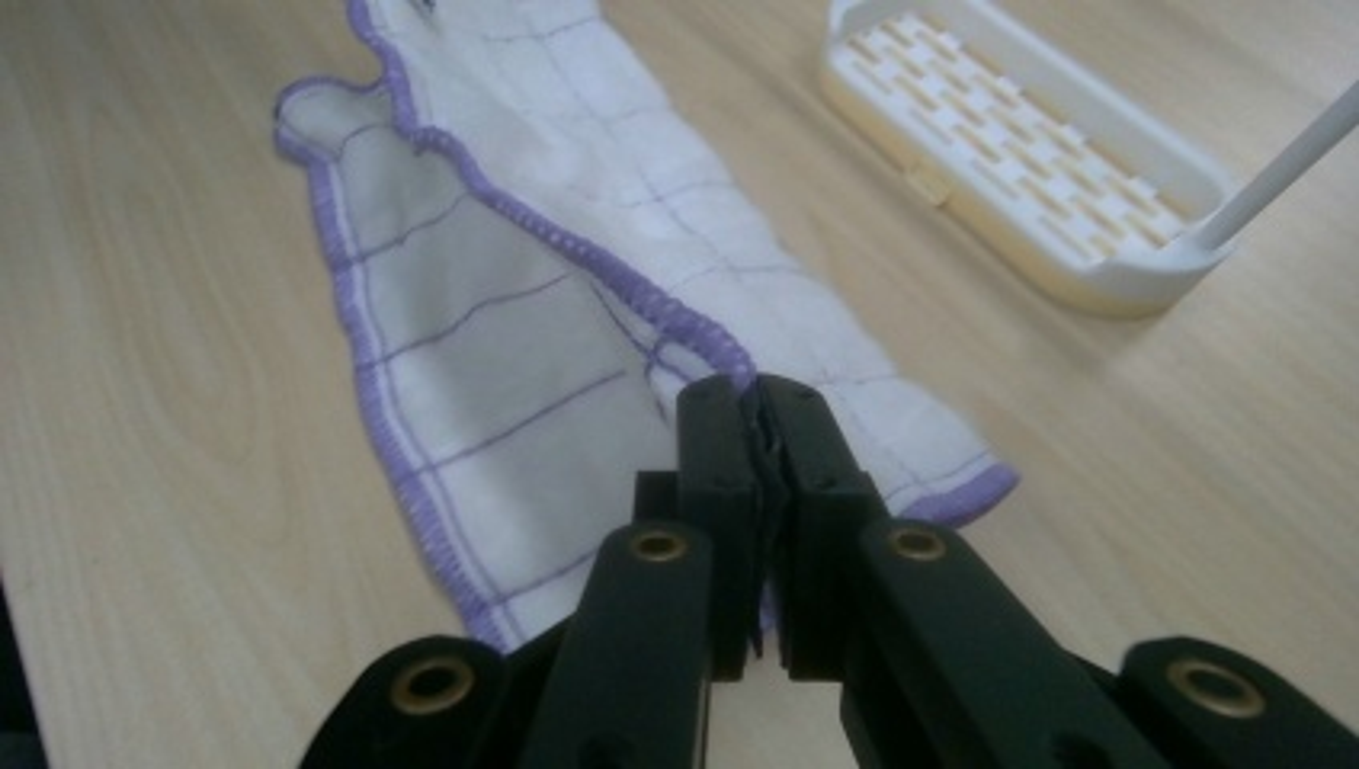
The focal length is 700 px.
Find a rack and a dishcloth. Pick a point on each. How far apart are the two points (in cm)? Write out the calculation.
Rack: at (1043, 158), depth ≈ 24.8 cm
Dishcloth: at (527, 322), depth ≈ 21.0 cm
Gap in the image plane ≈ 18.7 cm
Depth gap = 24.8 − 21.0 = 3.8 cm
Straight-line distance = √(gap in the image plane² + depth gap²) = √(18.7² + 3.8²) = 19.1 cm
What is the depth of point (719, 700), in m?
0.17
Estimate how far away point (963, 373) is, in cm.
21.8
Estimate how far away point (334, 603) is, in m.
0.18
